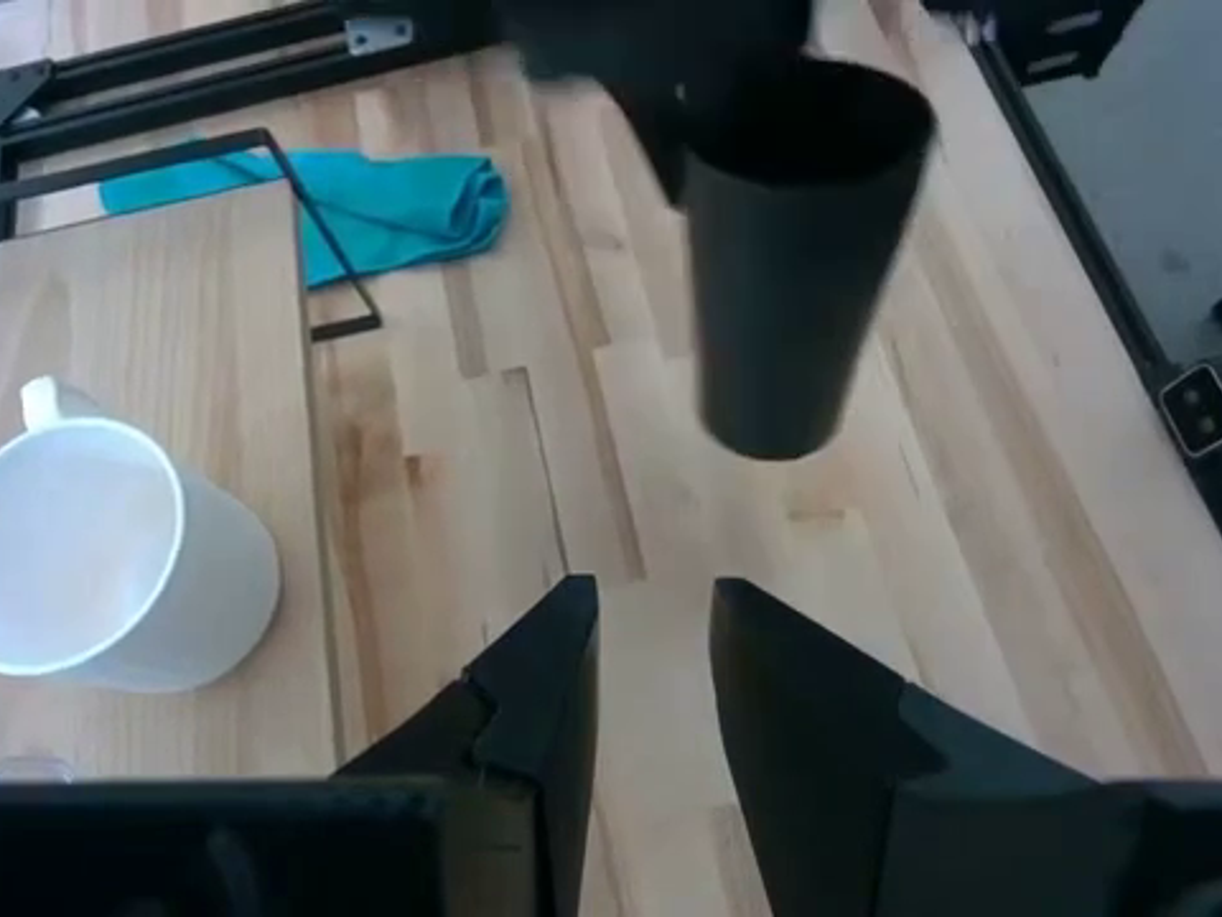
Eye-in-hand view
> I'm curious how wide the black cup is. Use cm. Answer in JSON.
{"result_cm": 6.3}
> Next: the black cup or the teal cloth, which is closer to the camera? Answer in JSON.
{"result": "black cup"}
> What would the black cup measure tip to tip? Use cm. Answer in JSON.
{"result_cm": 14.2}
